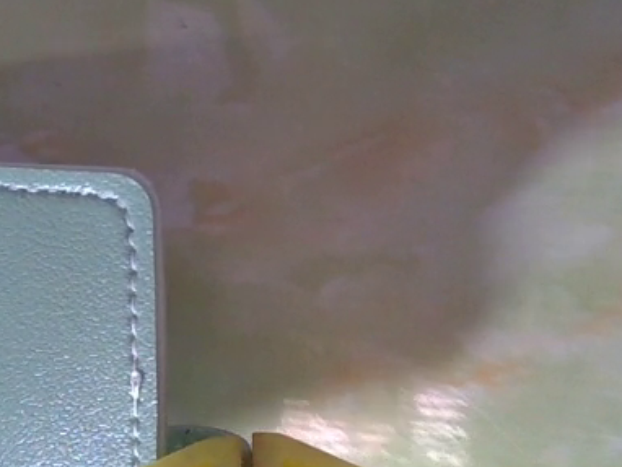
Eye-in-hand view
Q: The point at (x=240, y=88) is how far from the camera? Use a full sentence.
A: From the viewpoint of this photo, the point at (x=240, y=88) is 10.1 cm away.
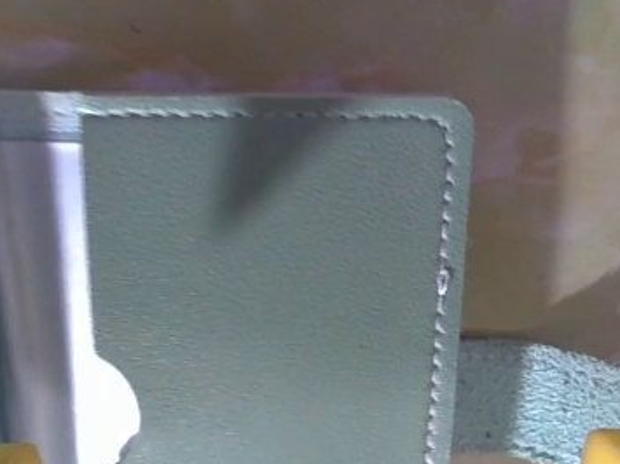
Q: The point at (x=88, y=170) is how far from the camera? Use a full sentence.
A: From the viewpoint of this photo, the point at (x=88, y=170) is 9.9 cm away.
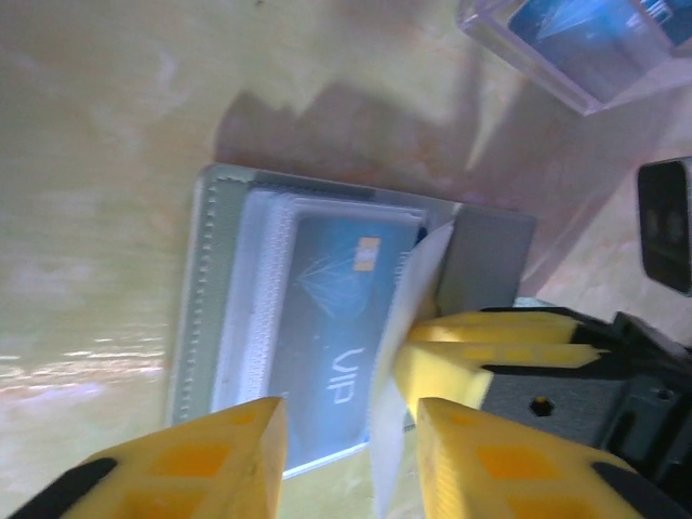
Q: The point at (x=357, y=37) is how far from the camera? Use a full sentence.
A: From the viewpoint of this photo, the point at (x=357, y=37) is 12.2 cm away.
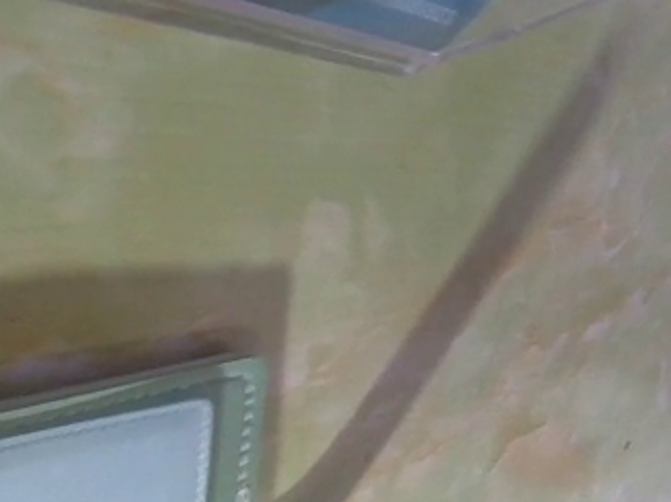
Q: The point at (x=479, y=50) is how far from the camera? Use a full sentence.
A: From the viewpoint of this photo, the point at (x=479, y=50) is 17.2 cm away.
